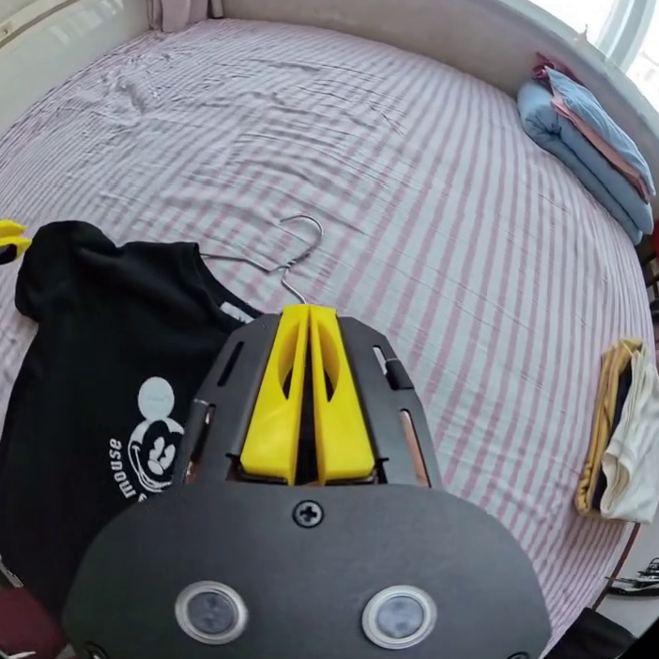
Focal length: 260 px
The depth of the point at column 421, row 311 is 37.3 cm.
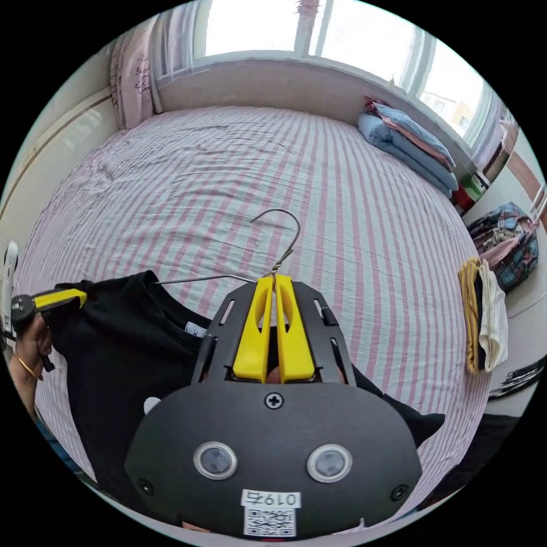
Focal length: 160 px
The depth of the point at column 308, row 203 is 32.8 cm.
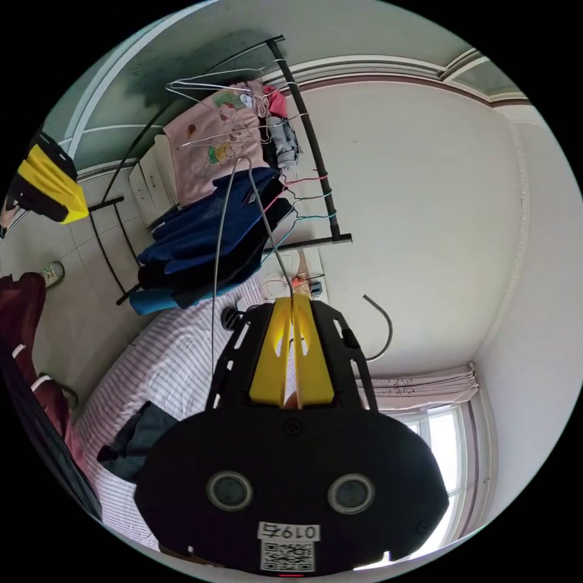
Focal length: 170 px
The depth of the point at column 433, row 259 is 122.4 cm.
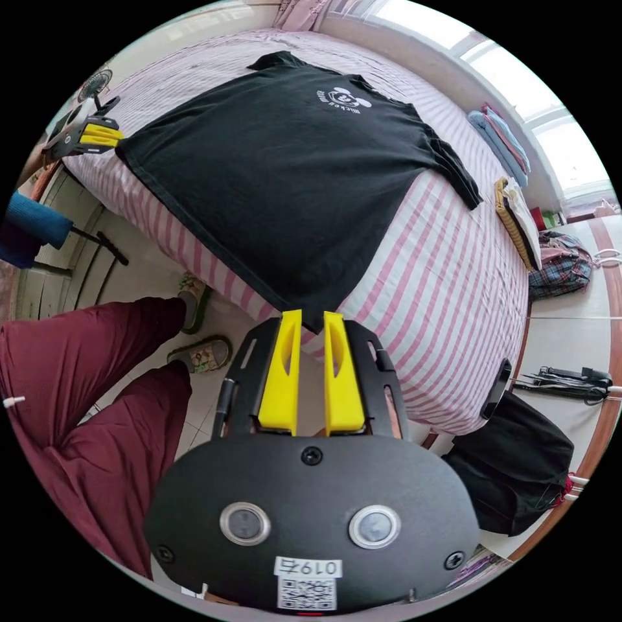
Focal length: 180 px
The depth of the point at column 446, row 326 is 31.7 cm.
